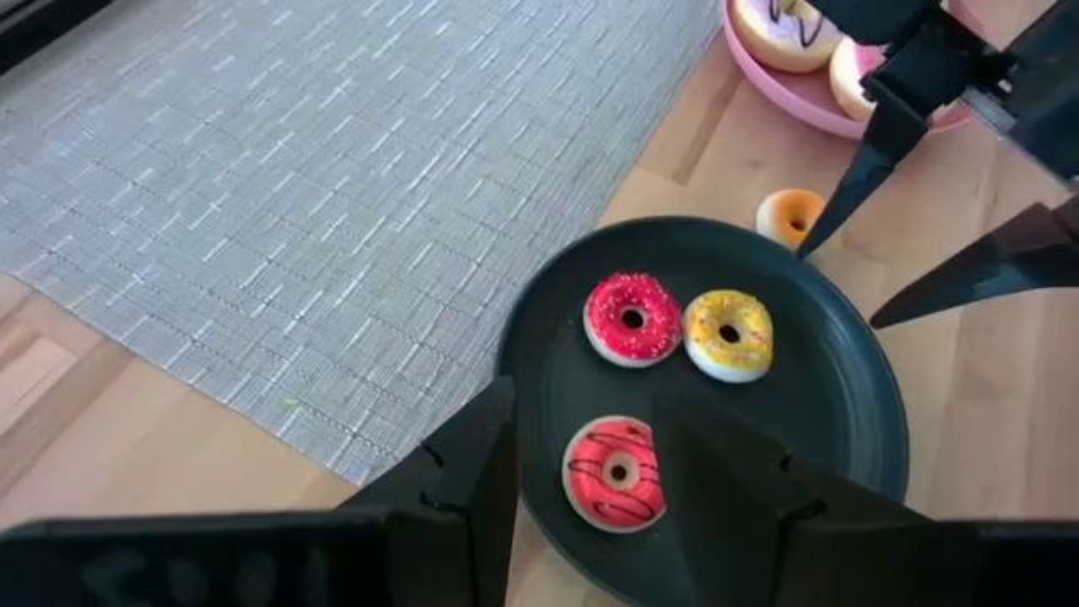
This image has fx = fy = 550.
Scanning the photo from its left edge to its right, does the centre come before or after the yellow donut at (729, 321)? Before.
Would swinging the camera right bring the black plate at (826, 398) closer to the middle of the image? Yes.
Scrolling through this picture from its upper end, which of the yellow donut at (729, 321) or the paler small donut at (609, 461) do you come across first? The yellow donut.
